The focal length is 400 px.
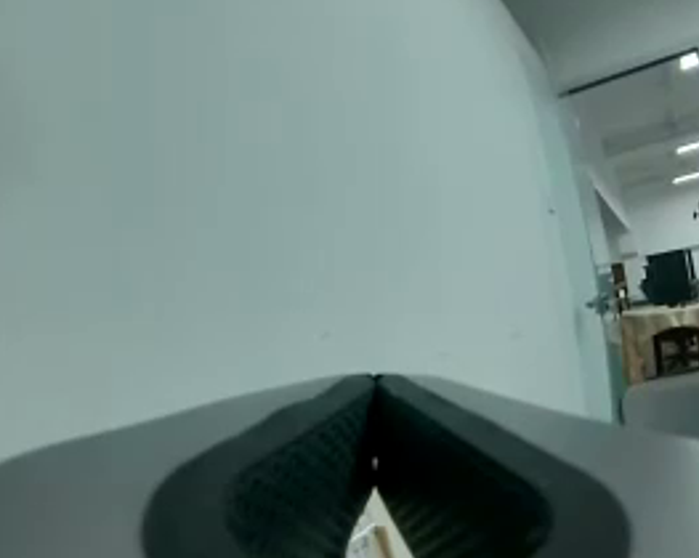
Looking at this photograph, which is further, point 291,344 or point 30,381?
point 291,344

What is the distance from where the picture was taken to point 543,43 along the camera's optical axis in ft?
6.407

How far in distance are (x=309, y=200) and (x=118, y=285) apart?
0.853ft

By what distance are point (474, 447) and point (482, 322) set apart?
2.652 ft

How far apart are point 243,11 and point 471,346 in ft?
2.350

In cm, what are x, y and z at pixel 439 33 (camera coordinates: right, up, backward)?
(24.3, 65.1, -91.9)

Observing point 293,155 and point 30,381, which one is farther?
point 293,155

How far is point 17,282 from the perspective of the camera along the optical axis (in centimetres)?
27.0

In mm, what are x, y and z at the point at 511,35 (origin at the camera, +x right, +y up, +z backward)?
(768, 1114, -1554)

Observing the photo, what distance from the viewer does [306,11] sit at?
0.541m

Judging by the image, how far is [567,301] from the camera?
143.6 cm

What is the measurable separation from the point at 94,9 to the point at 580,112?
2.607 meters

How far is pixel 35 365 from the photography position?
278 mm

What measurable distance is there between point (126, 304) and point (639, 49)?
8.419 feet

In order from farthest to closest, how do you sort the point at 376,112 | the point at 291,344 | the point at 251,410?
1. the point at 376,112
2. the point at 291,344
3. the point at 251,410

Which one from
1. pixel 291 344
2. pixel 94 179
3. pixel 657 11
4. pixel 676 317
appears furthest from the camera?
pixel 676 317

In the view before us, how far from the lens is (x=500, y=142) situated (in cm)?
112.3

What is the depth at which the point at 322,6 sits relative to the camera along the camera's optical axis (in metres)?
0.572

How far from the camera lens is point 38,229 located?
0.284m

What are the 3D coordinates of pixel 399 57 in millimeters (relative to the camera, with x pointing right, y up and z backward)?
(104, 457, -738)

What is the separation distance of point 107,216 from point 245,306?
167 mm

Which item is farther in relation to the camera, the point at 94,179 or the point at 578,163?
the point at 578,163

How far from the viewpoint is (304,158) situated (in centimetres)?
51.3
